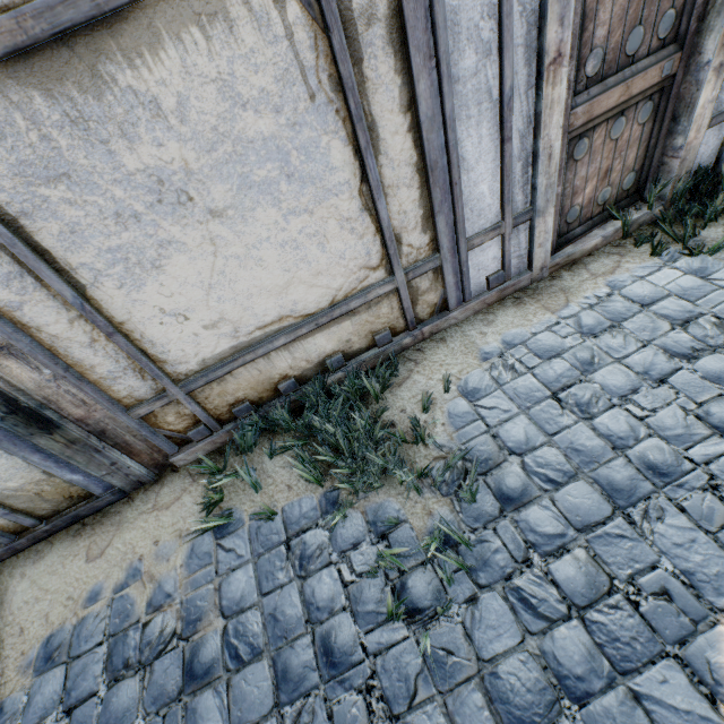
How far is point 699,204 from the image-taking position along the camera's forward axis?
3080 millimetres

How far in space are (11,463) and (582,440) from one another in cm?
366

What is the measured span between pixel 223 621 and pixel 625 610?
210 cm

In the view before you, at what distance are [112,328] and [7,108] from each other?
1.05m

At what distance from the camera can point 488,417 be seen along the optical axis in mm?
2471

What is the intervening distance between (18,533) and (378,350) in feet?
10.3

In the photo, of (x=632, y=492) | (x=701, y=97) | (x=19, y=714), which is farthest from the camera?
(x=701, y=97)

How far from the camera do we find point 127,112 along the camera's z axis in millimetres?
1588

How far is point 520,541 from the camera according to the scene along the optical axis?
195 centimetres

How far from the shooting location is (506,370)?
2678 mm

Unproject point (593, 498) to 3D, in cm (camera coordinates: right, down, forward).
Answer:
(127, 75, 198)

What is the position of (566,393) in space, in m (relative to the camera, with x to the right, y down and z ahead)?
(1.37, 0.21, 2.43)

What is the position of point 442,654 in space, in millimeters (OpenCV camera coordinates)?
(388, 1401, 1734)

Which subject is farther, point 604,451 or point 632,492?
point 604,451

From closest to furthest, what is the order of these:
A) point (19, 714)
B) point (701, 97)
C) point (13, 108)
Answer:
point (13, 108), point (19, 714), point (701, 97)

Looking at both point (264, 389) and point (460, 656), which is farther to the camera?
point (264, 389)

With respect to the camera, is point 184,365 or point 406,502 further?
point 184,365

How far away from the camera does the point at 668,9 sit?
230 centimetres

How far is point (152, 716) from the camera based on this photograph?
6.26ft

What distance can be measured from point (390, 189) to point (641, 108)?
2.10 metres

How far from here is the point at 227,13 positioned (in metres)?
1.52

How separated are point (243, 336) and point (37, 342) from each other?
1.11 m

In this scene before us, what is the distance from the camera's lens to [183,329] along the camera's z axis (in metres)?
2.30
